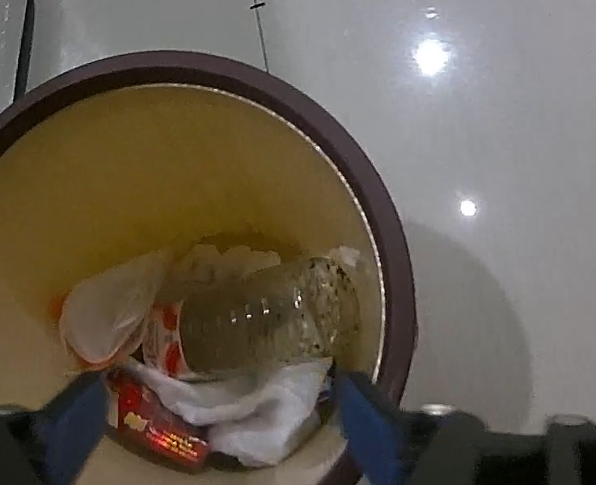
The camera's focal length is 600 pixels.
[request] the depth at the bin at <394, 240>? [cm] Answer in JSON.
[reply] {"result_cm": 25.3}
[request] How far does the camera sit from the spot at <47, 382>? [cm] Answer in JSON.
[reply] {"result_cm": 36.5}
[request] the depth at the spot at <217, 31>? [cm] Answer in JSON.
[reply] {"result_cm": 58.2}
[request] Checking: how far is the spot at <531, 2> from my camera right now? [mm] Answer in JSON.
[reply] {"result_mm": 561}
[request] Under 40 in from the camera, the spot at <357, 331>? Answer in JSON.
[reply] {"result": true}
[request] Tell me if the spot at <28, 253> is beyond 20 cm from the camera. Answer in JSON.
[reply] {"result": true}
